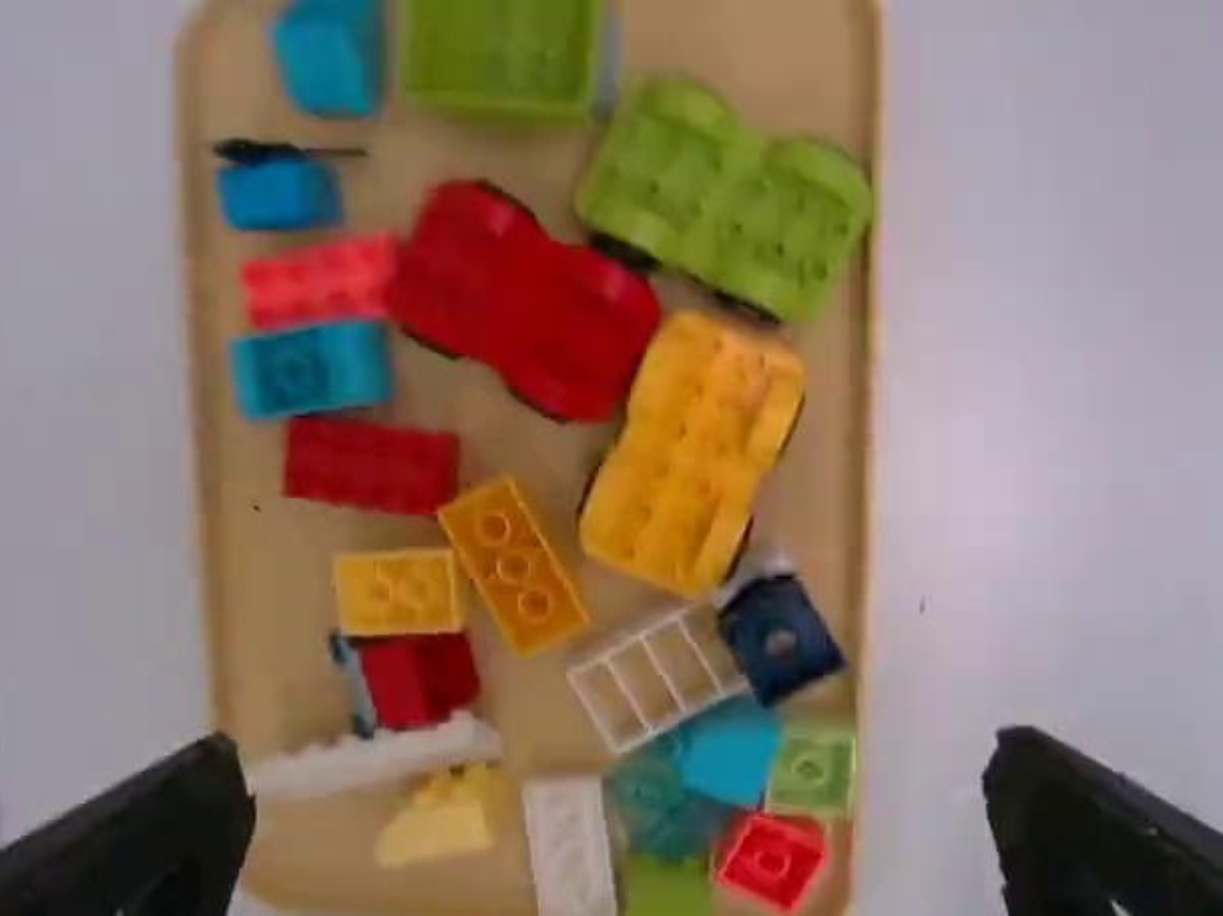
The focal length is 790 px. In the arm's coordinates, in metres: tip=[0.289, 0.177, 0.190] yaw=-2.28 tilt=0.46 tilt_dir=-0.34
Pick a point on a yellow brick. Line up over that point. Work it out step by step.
Yellow brick: pixel (525, 583)
Spot straight below the gripper: (712, 572)
Offset right in the image ≈ -0.071 m
Offset up in the image ≈ -0.006 m
Image right, in the arm's axes = (cos(yaw), sin(yaw)) = (cos(-2.28), sin(-2.28)) = (-0.651, -0.759)
Image up, in the arm's axes = (-sin(yaw), cos(yaw)) = (0.759, -0.651)
Move = offset right * image right + offset up * image up = -0.071 * (-0.651, -0.759) + (-0.006) * (0.759, -0.651) = (0.042, 0.058) m
Goal = tip + move = (0.289, 0.177) + (0.042, 0.058) = (0.331, 0.235) m
Distance to move = sqrt(0.042^2 + 0.058^2) = 0.072 m
Lined up already (within 0.02 m)? 0.072 >= 0.02, so no
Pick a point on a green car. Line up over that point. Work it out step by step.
Green car: pixel (762, 215)
Spot straight below the gripper: (712, 572)
Offset right in the image ≈ 0.018 m
Offset up in the image ≈ 0.125 m
Image right, in the arm's axes = (cos(yaw), sin(yaw)) = (cos(-2.28), sin(-2.28)) = (-0.651, -0.759)
Image up, in the arm's axes = (-sin(yaw), cos(yaw)) = (0.759, -0.651)
Move = offset right * image right + offset up * image up = 0.018 * (-0.651, -0.759) + 0.125 * (0.759, -0.651) = (0.083, -0.095) m
Goal = tip + move = (0.289, 0.177) + (0.083, -0.095) = (0.372, 0.082) m
Distance to move = sqrt(0.083^2 + (-0.095)^2) = 0.126 m
Lined up already (within 0.02 m)? 0.126 >= 0.02, so no
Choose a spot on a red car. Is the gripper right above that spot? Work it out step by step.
Red car: pixel (515, 300)
Spot straight below the gripper: (712, 572)
Offset right in the image ≈ -0.070 m
Offset up in the image ≈ 0.098 m
Image right, in the arm's axes = (cos(yaw), sin(yaw)) = (cos(-2.28), sin(-2.28)) = (-0.651, -0.759)
Image up, in the arm's axes = (-sin(yaw), cos(yaw)) = (0.759, -0.651)
Move = offset right * image right + offset up * image up = -0.070 * (-0.651, -0.759) + 0.098 * (0.759, -0.651) = (0.120, -0.011) m
Goal = tip + move = (0.289, 0.177) + (0.120, -0.011) = (0.409, 0.166) m
Distance to move = sqrt(0.120^2 + (-0.011)^2) = 0.121 m
Lined up (within 0.02 m)? 0.121 >= 0.02, so no
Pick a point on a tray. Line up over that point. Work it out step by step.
Tray: pixel (792, 61)
Spot straight below the gripper: (712, 572)
Offset right in the image ≈ 0.029 m
Offset up in the image ≈ 0.186 m
Image right, in the arm's axes = (cos(yaw), sin(yaw)) = (cos(-2.28), sin(-2.28)) = (-0.651, -0.759)
Image up, in the arm's axes = (-sin(yaw), cos(yaw)) = (0.759, -0.651)
Move = offset right * image right + offset up * image up = 0.029 * (-0.651, -0.759) + 0.186 * (0.759, -0.651) = (0.122, -0.143) m
Goal = tip + move = (0.289, 0.177) + (0.122, -0.143) = (0.411, 0.034) m
Distance to move = sqrt(0.122^2 + (-0.143)^2) = 0.188 m
Lined up already (within 0.02 m)? 0.188 >= 0.02, so no
